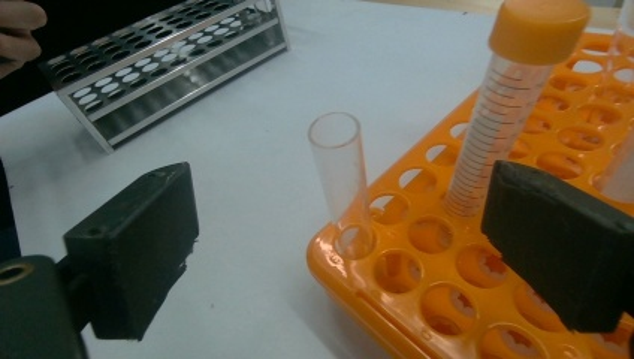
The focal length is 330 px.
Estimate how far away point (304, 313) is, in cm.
17.4
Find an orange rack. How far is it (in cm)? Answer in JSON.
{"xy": [434, 295], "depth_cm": 12.1}
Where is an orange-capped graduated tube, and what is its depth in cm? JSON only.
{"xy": [540, 26], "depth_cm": 7.9}
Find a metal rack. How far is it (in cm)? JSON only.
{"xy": [130, 77], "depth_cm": 33.8}
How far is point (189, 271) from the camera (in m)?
0.208
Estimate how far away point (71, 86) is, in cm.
28.0
